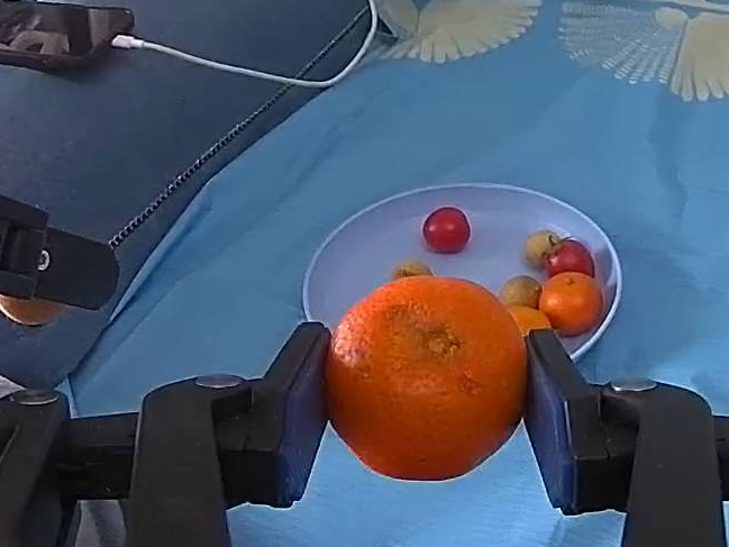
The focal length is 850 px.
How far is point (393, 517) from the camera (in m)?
0.397
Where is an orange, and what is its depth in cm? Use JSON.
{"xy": [427, 374], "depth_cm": 12.0}
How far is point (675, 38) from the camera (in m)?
0.761
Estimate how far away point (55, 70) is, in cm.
53.4
